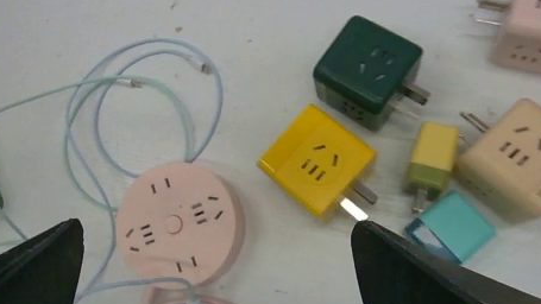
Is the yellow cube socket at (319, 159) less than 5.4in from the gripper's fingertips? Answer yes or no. no
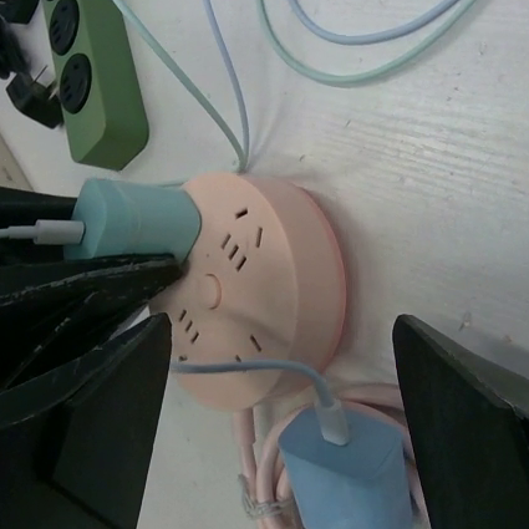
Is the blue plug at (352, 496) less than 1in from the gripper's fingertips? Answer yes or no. no
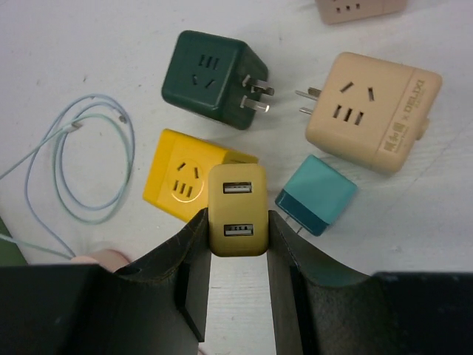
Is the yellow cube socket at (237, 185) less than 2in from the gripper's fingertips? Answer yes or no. yes
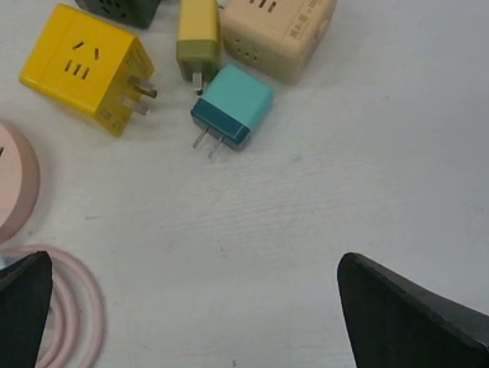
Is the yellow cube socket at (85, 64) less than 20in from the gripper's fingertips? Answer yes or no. yes
